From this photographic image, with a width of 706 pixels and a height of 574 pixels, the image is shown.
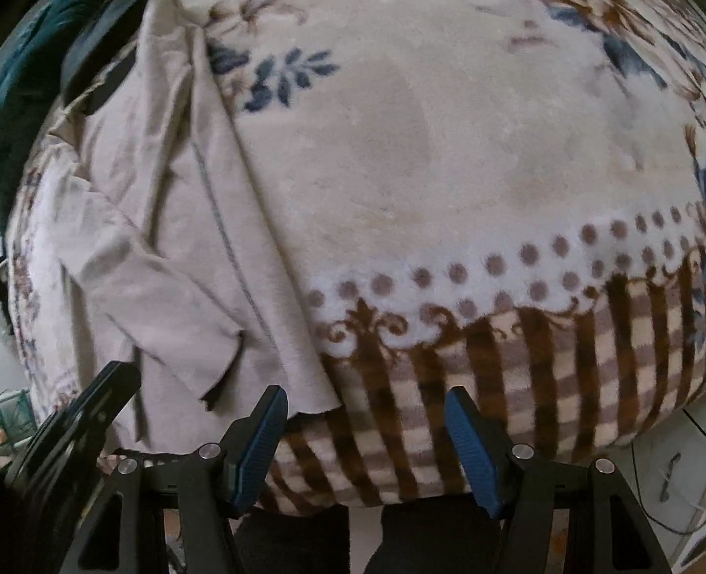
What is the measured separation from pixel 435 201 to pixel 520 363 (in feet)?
0.270

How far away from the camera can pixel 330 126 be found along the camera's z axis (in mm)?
129

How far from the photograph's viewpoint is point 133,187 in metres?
0.153

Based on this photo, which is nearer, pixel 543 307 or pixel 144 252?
pixel 543 307

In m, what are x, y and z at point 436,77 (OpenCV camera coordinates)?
(0.037, -0.099, 0.112)

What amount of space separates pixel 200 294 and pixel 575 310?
0.614 ft

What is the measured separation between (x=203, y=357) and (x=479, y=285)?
146mm

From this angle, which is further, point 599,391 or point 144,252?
point 144,252

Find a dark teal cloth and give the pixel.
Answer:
(11, 94)

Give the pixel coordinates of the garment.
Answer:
(172, 235)

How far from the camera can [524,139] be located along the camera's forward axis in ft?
0.342

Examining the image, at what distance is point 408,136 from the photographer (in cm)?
12.0

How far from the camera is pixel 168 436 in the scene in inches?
6.68

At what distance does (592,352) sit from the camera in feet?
0.358

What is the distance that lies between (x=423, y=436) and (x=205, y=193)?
0.566 ft

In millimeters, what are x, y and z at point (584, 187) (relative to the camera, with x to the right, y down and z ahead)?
(103, -48, 101)

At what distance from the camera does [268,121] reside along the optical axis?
137 mm

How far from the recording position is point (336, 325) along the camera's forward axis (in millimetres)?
138

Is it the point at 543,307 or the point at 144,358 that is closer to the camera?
the point at 543,307

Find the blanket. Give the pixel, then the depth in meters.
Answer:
(465,152), 0.114 meters
